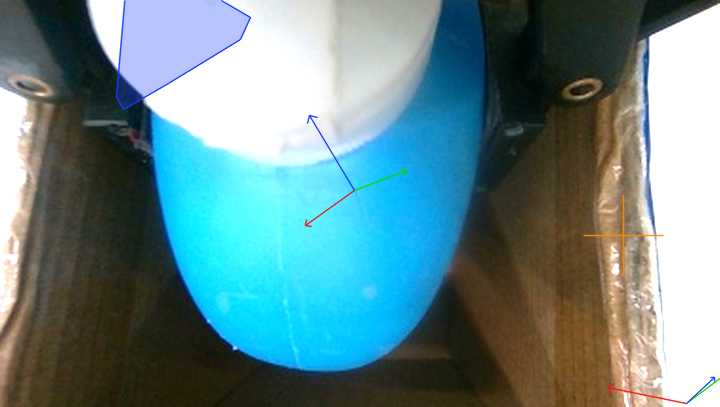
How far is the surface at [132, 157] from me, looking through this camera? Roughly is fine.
0.08 metres

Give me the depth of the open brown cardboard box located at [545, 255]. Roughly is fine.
0.09 metres

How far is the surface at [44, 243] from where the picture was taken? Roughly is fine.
0.07 metres

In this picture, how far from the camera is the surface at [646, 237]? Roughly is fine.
0.06 metres

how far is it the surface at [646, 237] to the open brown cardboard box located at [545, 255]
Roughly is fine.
0.03 metres

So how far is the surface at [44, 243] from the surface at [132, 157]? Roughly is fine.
0.02 metres

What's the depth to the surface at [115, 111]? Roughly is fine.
0.07 metres

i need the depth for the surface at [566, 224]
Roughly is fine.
0.08 metres

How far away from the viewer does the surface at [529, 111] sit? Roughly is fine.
0.07 metres

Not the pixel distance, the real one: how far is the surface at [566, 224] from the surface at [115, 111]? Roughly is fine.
0.09 metres

